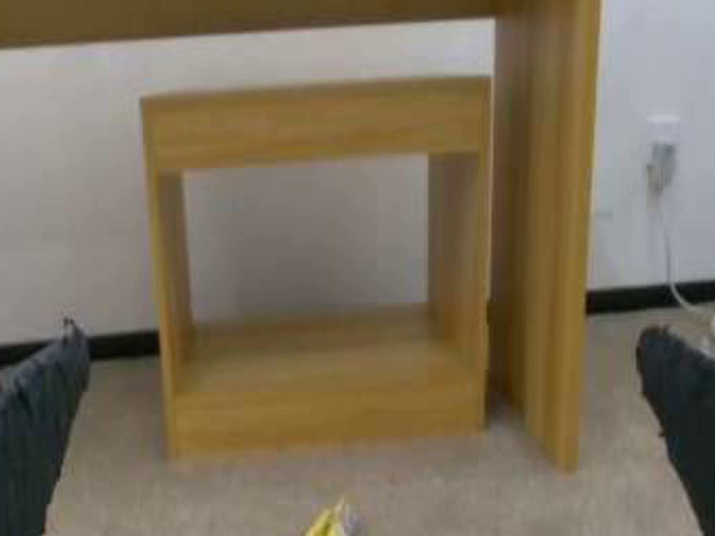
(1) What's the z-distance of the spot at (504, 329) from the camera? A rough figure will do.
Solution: Somewhere near 135 centimeters.
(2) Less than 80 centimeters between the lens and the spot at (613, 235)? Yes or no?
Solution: No.
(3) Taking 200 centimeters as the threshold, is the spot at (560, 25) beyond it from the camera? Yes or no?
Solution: No.
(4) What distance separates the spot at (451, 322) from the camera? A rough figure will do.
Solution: Roughly 138 centimeters from the viewpoint.
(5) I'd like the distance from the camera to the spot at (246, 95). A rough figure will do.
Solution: I'd say 113 centimeters.
